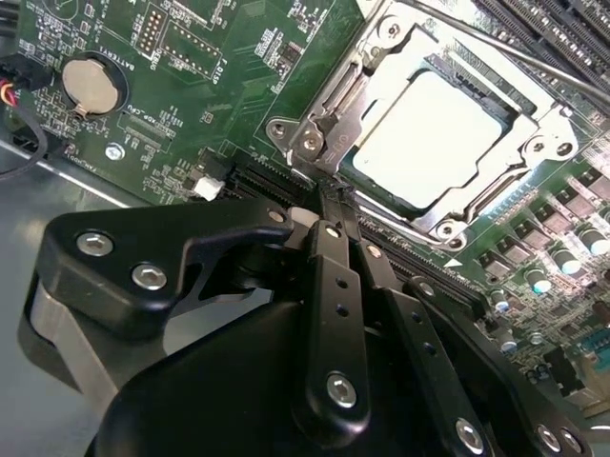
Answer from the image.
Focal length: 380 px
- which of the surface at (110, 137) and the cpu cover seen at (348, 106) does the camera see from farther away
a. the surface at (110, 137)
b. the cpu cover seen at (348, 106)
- a.
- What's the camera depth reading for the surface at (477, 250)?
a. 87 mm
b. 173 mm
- b.
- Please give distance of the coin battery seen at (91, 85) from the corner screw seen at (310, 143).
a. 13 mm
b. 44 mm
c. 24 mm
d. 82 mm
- d.
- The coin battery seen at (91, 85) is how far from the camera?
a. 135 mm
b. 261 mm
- a.
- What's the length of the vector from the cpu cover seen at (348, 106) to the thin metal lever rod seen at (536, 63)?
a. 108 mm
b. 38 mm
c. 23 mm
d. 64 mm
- d.
